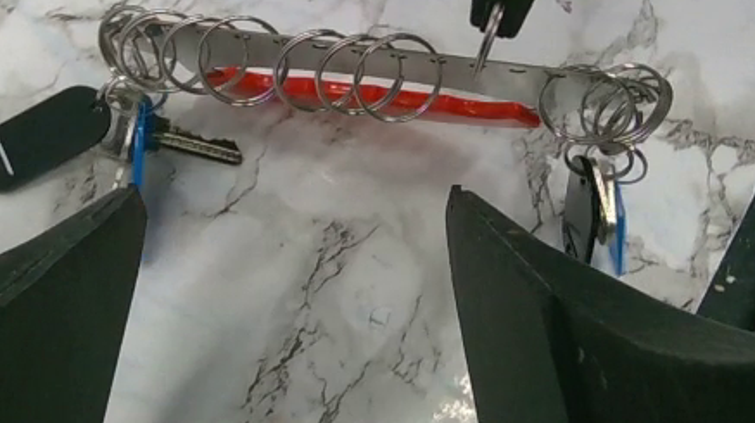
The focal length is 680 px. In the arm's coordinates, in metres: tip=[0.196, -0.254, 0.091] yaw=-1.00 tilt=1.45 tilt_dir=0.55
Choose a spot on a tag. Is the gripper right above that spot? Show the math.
Tag: at (66, 125)
Spot straight below the gripper: (261, 312)
Gap right in the picture ~ -0.066 m
Gap up in the picture ~ 0.051 m
Picture right, in the arm's axes = (cos(yaw), sin(yaw)) = (cos(-1.00), sin(-1.00)) = (0.540, -0.841)
Picture up, in the arm's axes = (-sin(yaw), cos(yaw)) = (0.841, 0.540)
Move = gap right * picture right + gap up * picture up = -0.066 * (0.540, -0.841) + 0.051 * (0.841, 0.540) = (0.007, 0.083) m
New position = tip + move = (0.196, -0.254) + (0.007, 0.083) = (0.203, -0.171) m
Length of the move = sqrt(0.007**2 + 0.083**2) = 0.083 m
Lined up (within 0.02 m)? 0.083 >= 0.02, so no
